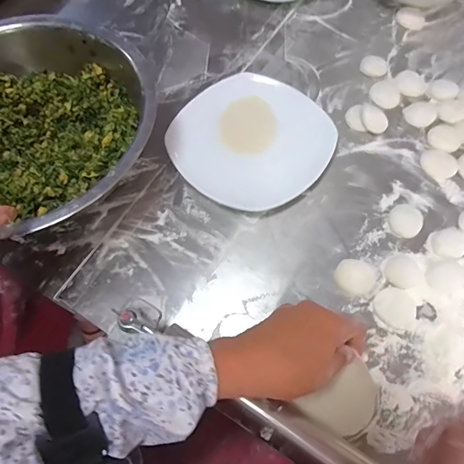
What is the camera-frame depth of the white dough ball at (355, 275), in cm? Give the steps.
Opposite edges: (333, 277), (377, 277)
Actual size across the line of sight: about 4.4 cm
Size in pixels = 377 - 333 = 44 px
Focal length: about 380 px
Distance from the camera = focal length * actual size / size in pixels = 380 * 4.4 / 44 = 38.0 cm
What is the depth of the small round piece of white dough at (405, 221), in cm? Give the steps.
Opposite edges: (387, 221), (423, 221)
Actual size across the line of sight: about 3.8 cm
Size in pixels = 423 - 387 = 36 px
Distance from the camera = focal length * actual size / size in pixels = 380 * 3.8 / 36 = 40.1 cm
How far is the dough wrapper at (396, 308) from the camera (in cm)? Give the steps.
Opposite edges: (394, 287), (394, 330)
Actual size across the line of sight: about 4.2 cm
Size in pixels = 330 - 287 = 43 px
Distance from the camera = focal length * actual size / size in pixels = 380 * 4.2 / 43 = 37.1 cm
